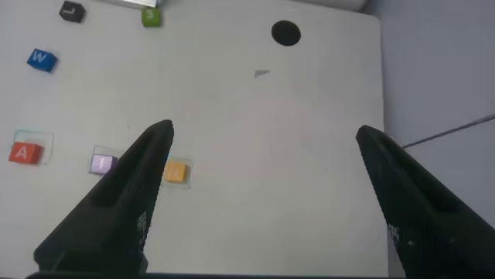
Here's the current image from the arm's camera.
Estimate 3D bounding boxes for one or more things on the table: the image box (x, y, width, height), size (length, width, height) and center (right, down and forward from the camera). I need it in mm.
orange letter cube: [9, 142, 33, 22], [35, 30, 17], [-337, 22, 379] mm
blue letter cube: [27, 49, 30, 24], [36, 31, 18], [-343, -130, 418] mm

